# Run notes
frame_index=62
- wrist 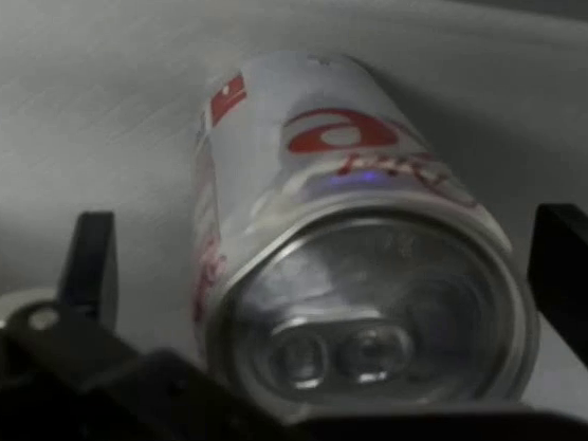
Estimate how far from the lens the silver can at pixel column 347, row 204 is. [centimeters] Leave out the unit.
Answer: 12.2
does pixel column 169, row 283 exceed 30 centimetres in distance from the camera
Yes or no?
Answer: no
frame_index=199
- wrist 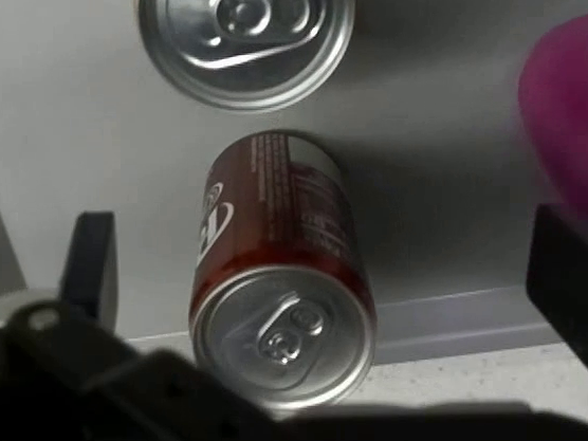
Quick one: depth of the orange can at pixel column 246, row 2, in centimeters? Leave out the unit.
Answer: 18.6
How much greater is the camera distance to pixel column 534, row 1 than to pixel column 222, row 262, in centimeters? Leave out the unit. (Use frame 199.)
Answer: 6.0
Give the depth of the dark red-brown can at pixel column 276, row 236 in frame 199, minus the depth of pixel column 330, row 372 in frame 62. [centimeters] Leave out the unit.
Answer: 10.2
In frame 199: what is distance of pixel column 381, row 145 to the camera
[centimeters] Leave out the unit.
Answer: 31.8
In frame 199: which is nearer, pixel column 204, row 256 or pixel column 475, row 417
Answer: pixel column 475, row 417
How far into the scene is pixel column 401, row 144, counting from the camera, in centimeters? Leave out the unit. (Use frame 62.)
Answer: 14.4
